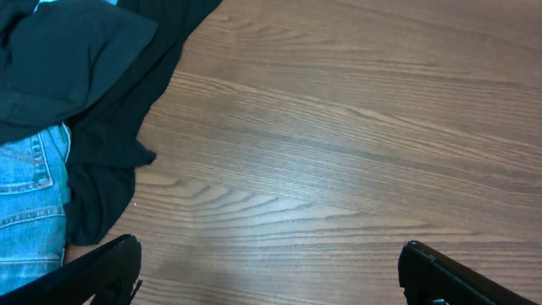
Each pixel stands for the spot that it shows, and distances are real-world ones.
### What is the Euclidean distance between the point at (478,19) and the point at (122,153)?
around 0.678m

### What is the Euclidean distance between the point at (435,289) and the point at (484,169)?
around 0.465m

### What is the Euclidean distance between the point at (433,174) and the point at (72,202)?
around 0.488m

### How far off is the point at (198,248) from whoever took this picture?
around 0.342m

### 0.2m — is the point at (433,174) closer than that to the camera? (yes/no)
no

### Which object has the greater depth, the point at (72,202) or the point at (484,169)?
the point at (484,169)

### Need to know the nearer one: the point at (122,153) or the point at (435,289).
the point at (435,289)

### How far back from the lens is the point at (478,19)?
around 0.537m

